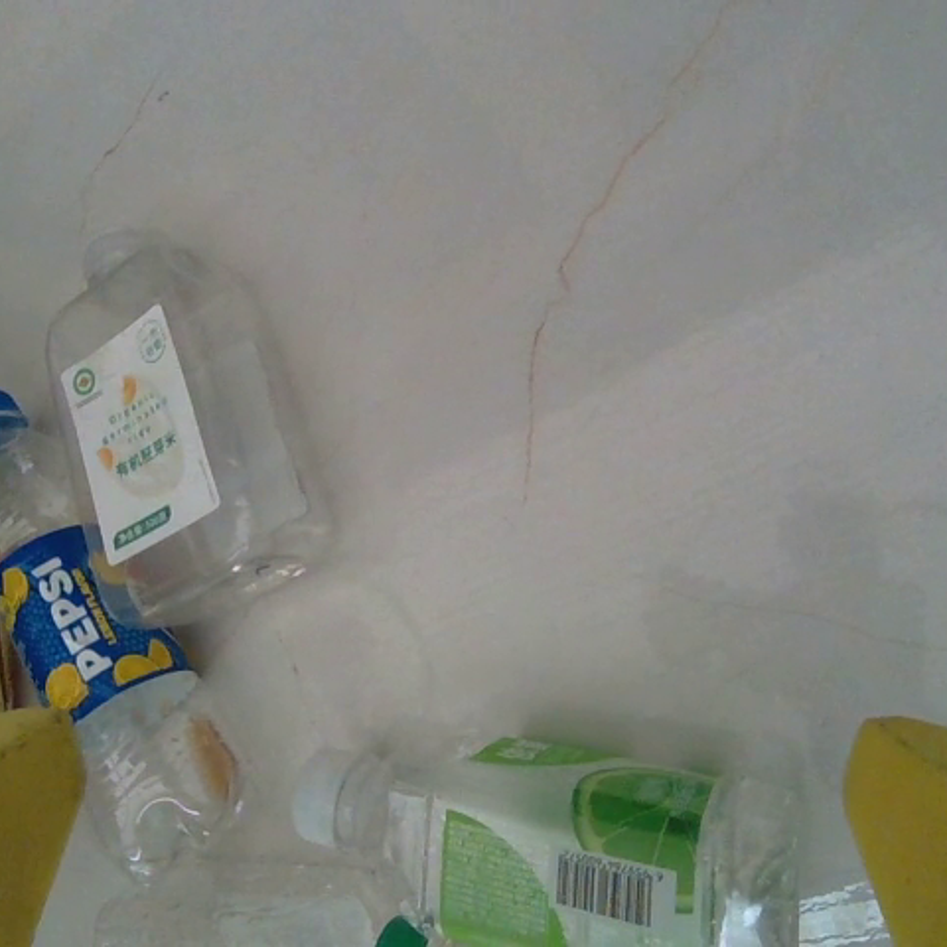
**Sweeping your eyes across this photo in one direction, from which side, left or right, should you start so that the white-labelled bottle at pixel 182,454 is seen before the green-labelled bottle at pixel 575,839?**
left

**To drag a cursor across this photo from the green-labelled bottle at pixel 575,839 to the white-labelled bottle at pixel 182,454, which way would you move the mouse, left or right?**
left

